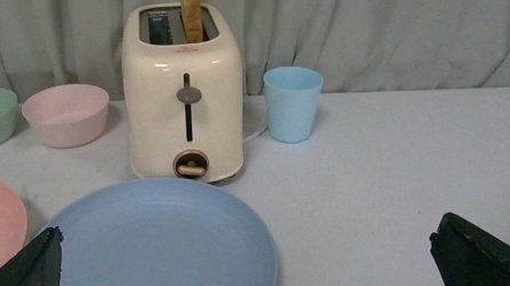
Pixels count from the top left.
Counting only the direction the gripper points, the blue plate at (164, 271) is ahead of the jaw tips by two hundred twenty-six millimetres.
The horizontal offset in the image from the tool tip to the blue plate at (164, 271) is thirty-four millimetres left.
